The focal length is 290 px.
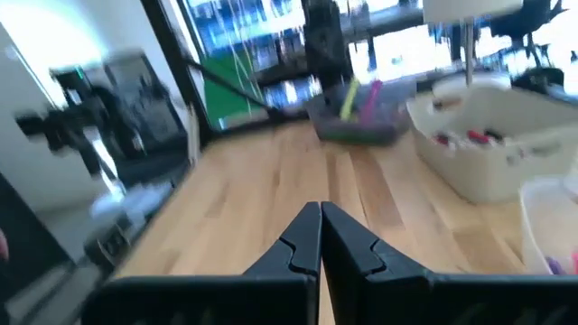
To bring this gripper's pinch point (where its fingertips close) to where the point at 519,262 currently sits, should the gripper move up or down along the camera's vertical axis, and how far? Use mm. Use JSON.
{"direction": "down", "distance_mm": 75}

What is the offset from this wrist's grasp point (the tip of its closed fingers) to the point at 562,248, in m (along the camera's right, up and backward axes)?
(0.243, -0.063, -0.167)

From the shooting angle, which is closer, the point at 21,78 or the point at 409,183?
the point at 409,183

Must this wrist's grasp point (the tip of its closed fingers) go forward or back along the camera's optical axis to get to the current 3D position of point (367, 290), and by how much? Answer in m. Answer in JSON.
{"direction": "back", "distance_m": 0.052}

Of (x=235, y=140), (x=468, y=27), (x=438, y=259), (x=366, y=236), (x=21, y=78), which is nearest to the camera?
(x=366, y=236)

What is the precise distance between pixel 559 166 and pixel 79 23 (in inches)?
102.14

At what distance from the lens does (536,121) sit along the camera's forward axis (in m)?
0.38

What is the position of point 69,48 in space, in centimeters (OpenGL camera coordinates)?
(-149.6, 76.6, -193.7)

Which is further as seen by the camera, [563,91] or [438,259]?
[563,91]

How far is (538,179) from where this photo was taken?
0.33 m

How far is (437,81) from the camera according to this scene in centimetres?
72.4

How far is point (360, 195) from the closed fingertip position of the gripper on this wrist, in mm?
334

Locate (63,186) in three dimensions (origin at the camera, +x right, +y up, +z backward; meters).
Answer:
(-1.789, -0.181, -2.255)

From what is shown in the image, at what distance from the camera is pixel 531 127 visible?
15.39 inches

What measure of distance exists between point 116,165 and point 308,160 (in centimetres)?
62.3

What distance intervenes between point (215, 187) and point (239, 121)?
29.8 centimetres

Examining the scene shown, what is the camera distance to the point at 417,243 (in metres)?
0.33

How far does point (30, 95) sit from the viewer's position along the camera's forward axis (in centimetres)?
191.0

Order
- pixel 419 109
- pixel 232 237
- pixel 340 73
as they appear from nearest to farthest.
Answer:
pixel 232 237 < pixel 419 109 < pixel 340 73

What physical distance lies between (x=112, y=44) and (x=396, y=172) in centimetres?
247.2

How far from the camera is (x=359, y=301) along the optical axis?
0.06 m

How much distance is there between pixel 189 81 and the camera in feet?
2.38

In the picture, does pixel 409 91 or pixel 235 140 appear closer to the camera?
pixel 409 91

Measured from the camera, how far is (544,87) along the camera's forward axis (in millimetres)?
555

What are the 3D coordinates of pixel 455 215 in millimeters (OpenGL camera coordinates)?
(192, -62, -346)

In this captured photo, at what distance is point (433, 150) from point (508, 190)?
100 mm

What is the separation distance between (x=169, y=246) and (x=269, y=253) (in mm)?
431
